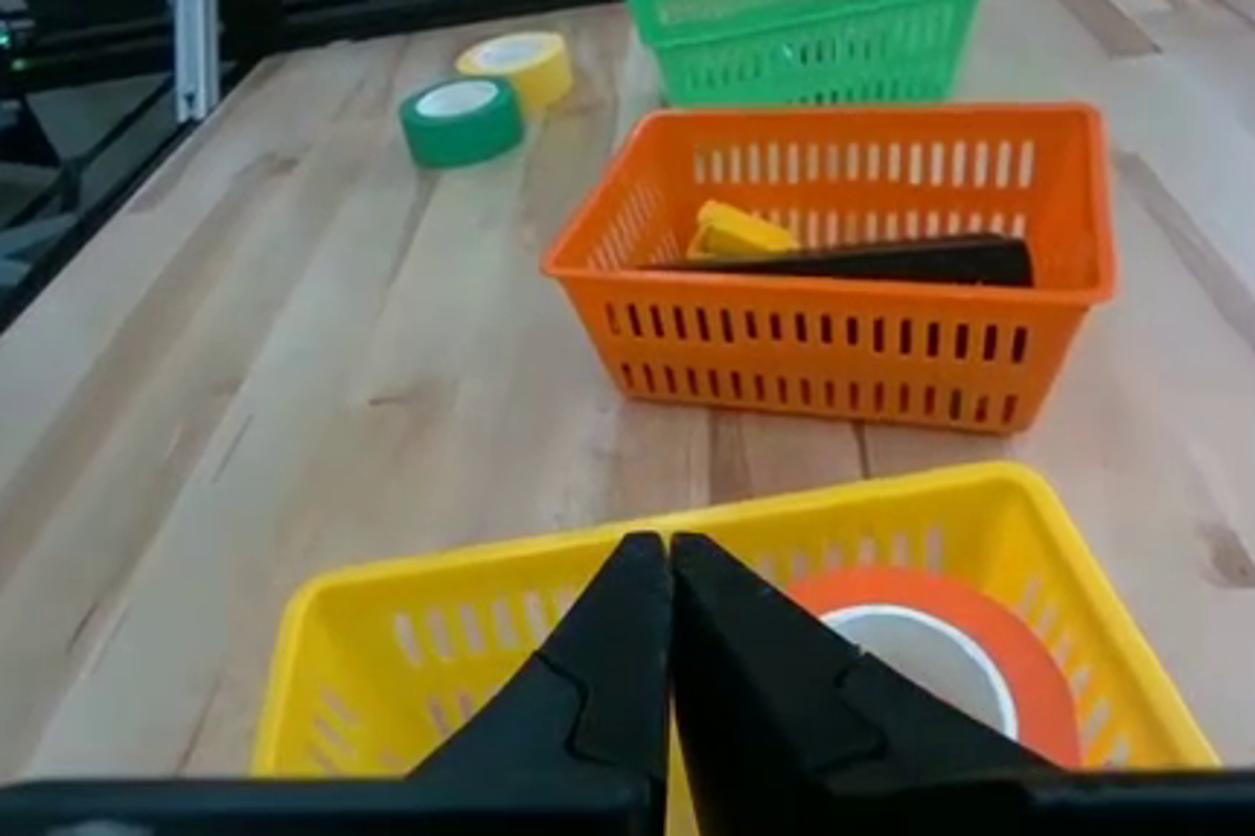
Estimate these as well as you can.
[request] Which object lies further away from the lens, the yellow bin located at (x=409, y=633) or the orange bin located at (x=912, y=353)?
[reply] The orange bin.
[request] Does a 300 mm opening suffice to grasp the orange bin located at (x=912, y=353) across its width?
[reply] Yes.
